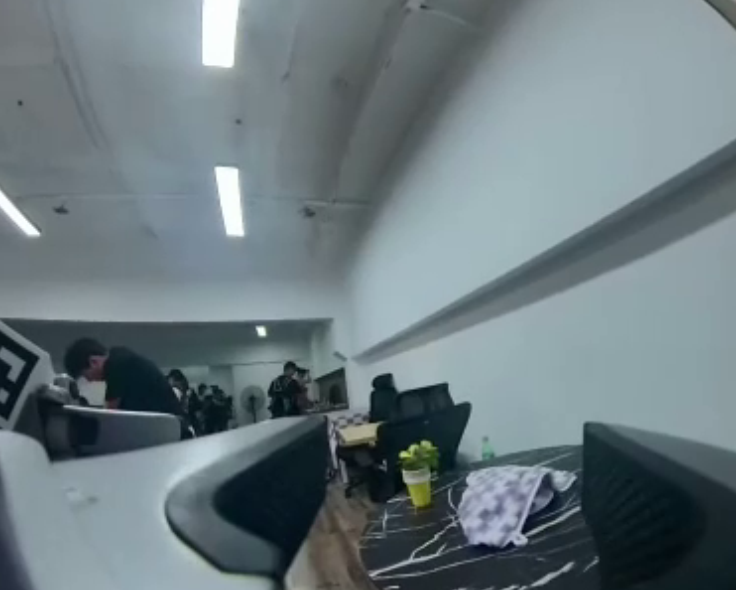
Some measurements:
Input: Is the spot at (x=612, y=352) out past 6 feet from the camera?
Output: no
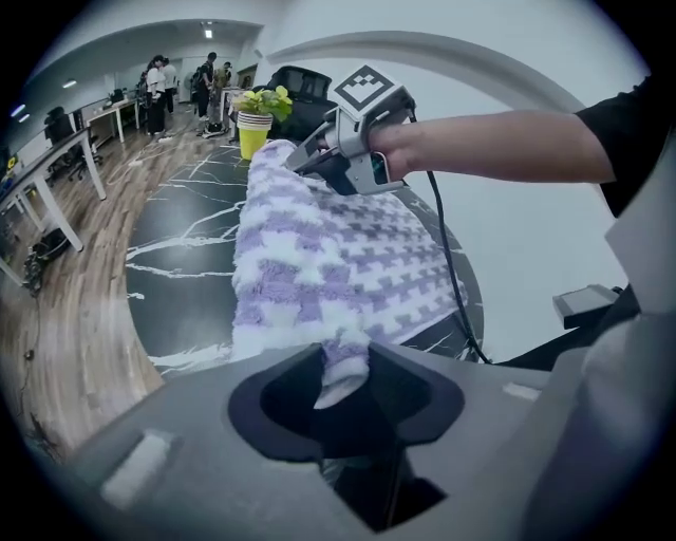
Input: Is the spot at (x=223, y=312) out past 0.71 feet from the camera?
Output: no
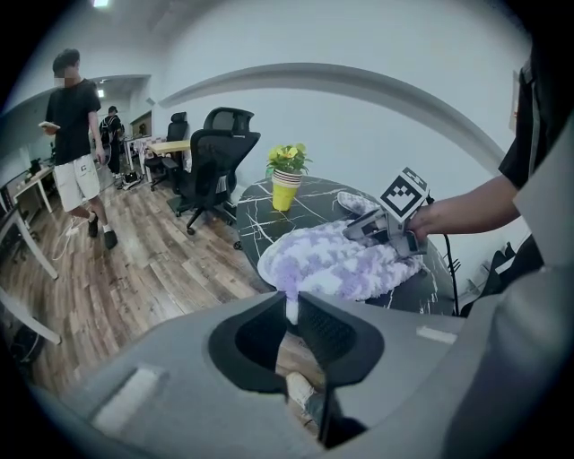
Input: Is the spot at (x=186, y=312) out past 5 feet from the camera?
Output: no
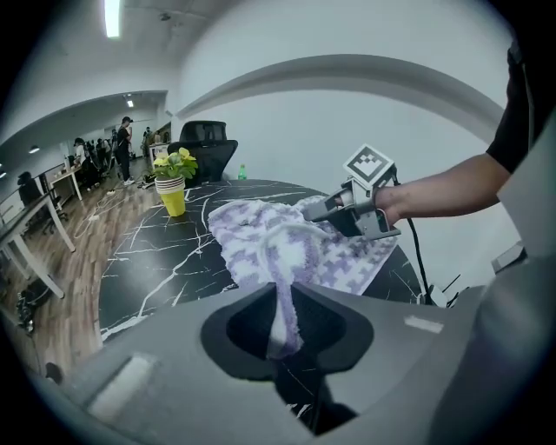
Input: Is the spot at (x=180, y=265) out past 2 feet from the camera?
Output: no
